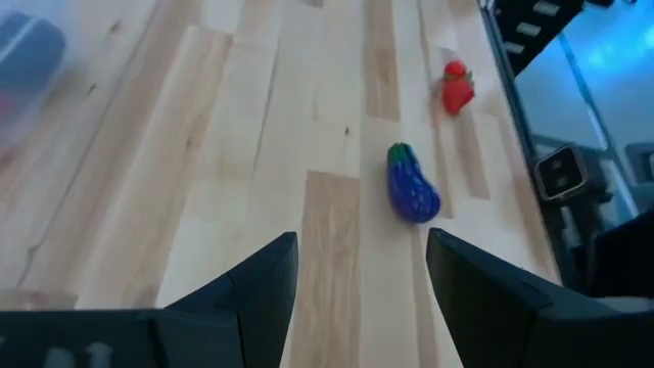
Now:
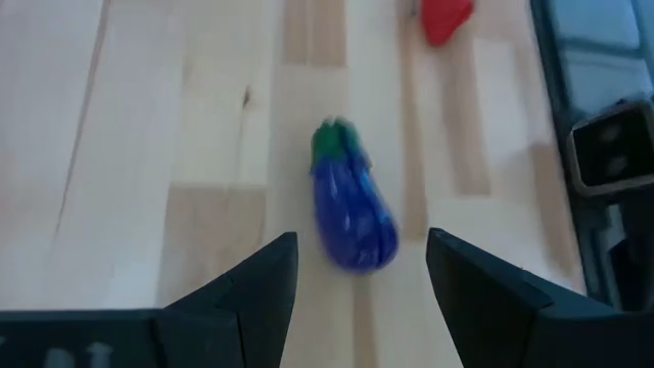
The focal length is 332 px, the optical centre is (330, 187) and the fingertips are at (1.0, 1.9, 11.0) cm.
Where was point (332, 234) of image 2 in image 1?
[402, 201]
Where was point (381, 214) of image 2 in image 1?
[432, 189]
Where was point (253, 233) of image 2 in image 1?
[353, 202]
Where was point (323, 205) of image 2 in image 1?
[396, 185]
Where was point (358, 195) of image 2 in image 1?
[417, 178]
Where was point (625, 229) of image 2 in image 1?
[576, 225]
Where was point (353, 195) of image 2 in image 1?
[415, 179]
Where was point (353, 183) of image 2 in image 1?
[414, 173]
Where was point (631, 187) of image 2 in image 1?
[572, 195]
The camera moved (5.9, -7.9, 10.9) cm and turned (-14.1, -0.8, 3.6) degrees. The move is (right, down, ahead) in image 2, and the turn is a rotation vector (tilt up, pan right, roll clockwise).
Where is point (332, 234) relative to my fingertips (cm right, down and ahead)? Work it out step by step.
Match in image 1: (402, 201)
Lens distortion: small
Corrected for the turn = (402, 201) rotated by (14.1, 0.8, -3.6) degrees = (407, 113)
Parallax in y = 113 − 234 = -121 px
Pixels from centre = 113 − 187 = -74 px
Depth = (focal length × move down − pixels from centre × move ahead) / parallax = (332 × (-7.9) − (-74) × 10.9) / (-121) = (-2622.8 − (-806.6)) / (-121) = -1816.2 / (-121) = 15.0 cm
Right of the camera = (x − centre x) × depth / focal length = (332 − 330) × 15.0 / 332 = 0.1 cm
Down from the camera = (y − centre y) × depth / focal length = (234 − 187) × 15.0 / 332 = 2.1 cm
From the fingertips = (right, down, depth) − fingertips = (0.1, 2.1, 15.0) − (1.0, 1.9, 11.0) = (-0.9, 0.2, 4.0) cm
Between the fingers? no
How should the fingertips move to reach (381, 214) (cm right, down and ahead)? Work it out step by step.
Match in image 1: (432, 189)
Lens distortion: small
Corrected for the turn = (432, 189) rotated by (14.1, 0.8, -3.6) degrees = (438, 99)
Parallax in y = 99 − 214 = -115 px
Pixels from centre = 99 − 187 = -88 px
Depth = (focal length × move down − pixels from centre × move ahead) / parallax = (332 × (-7.9) − (-88) × 10.9) / (-115) = (-2622.8 − (-959.2)) / (-115) = -1663.6 / (-115) = 14.5 cm
Right of the camera = (x − centre x) × depth / focal length = (381 − 330) × 14.5 / 332 = 2.2 cm
Down from the camera = (y − centre y) × depth / focal length = (214 − 187) × 14.5 / 332 = 1.2 cm
From the fingertips = (right, down, depth) − fingertips = (2.2, 1.2, 14.5) − (1.0, 1.9, 11.0) = (1.2, -0.7, 3.5) cm
Between the fingers? no
